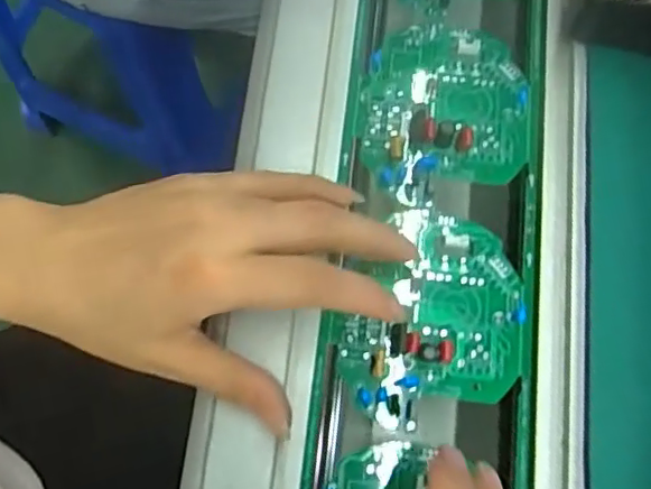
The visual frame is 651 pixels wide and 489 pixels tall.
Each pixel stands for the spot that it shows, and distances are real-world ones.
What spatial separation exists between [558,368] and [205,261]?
16.2 centimetres

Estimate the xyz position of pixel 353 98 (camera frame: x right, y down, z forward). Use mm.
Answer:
(14, -73, 324)

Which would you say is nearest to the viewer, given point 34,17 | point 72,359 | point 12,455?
point 12,455

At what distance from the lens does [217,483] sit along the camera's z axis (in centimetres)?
26.4

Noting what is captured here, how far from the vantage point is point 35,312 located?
0.836 ft

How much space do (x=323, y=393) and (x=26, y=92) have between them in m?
0.874

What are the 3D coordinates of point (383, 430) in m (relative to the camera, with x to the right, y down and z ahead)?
(0.025, 0.080, 0.279)

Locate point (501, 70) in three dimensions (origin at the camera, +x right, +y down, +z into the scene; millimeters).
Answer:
(89, -88, 328)

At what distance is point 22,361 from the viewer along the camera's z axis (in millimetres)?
492

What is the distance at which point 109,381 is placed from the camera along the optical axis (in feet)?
1.668

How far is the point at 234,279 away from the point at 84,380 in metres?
0.322

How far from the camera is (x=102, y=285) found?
246 mm

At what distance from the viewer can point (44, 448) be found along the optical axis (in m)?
0.491

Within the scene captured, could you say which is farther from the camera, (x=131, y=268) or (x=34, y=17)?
(x=34, y=17)

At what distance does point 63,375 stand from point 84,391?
2.1 cm

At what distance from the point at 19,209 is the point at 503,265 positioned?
216mm

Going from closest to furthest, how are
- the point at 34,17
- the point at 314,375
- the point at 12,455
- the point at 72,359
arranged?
the point at 314,375 < the point at 12,455 < the point at 72,359 < the point at 34,17

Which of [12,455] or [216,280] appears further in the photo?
[12,455]

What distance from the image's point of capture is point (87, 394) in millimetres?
504

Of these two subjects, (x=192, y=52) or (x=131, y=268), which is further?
(x=192, y=52)

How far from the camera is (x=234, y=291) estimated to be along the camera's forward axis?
9.44 inches

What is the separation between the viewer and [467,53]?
13.00 inches

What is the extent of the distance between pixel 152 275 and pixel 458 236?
0.142m
